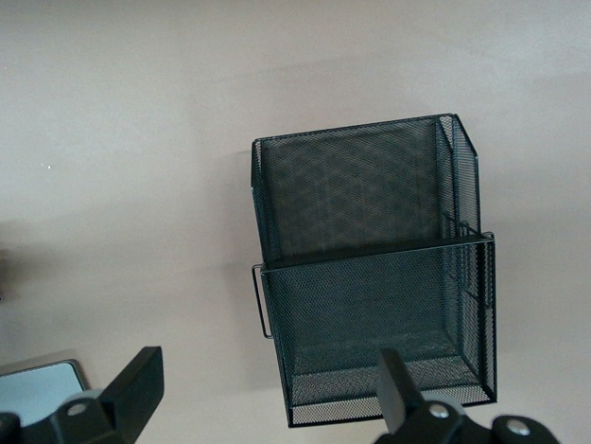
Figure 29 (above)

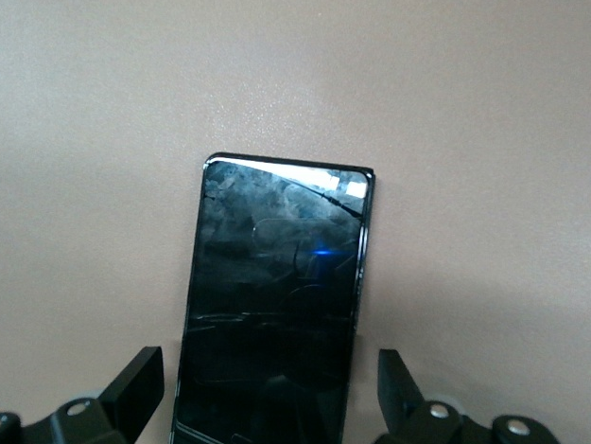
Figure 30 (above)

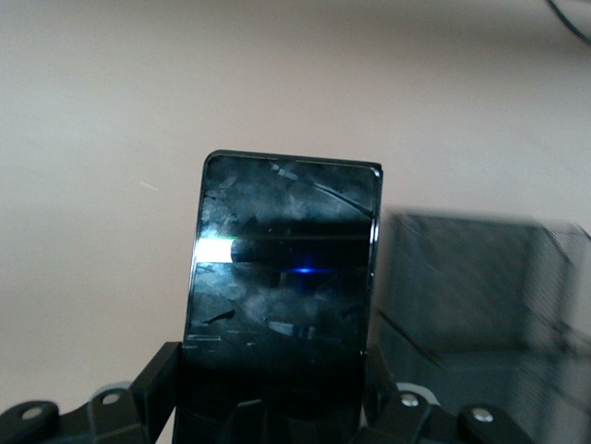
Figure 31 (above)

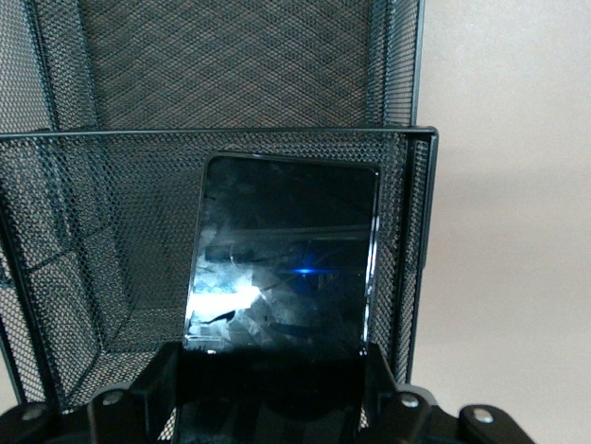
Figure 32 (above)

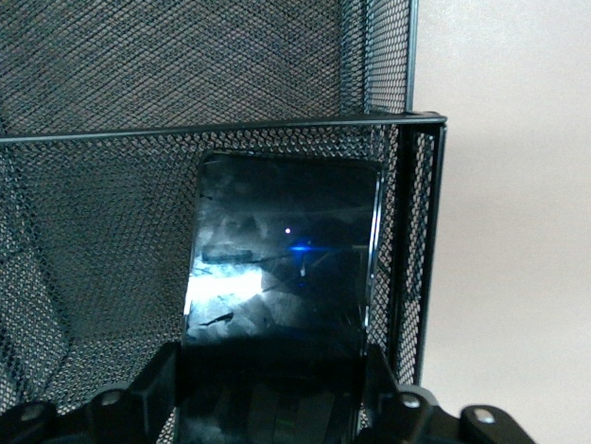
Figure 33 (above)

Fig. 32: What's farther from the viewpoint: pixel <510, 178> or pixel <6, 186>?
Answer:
pixel <510, 178>
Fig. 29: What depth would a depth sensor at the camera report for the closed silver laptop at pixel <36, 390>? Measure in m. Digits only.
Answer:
0.583
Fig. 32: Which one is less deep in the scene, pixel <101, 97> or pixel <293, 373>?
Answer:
pixel <293, 373>
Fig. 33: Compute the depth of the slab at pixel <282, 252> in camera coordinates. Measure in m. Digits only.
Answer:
0.146
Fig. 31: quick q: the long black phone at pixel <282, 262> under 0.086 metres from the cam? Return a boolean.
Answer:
False
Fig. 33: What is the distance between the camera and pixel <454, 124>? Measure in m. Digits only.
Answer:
0.289
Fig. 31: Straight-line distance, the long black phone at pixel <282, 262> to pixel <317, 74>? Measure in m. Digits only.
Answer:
0.363
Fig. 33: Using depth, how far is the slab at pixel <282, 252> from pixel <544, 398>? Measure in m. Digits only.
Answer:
0.439
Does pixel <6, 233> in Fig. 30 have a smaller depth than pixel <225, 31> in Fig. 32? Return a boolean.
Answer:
True
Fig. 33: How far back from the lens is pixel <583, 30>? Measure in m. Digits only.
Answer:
0.276
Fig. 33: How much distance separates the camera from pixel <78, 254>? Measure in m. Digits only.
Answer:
0.281
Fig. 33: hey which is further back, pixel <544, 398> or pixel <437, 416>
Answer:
pixel <544, 398>
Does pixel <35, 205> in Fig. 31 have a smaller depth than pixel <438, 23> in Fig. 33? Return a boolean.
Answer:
False
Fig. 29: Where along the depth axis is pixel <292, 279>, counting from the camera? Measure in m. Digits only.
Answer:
0.544
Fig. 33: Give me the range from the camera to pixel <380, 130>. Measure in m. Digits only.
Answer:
0.167
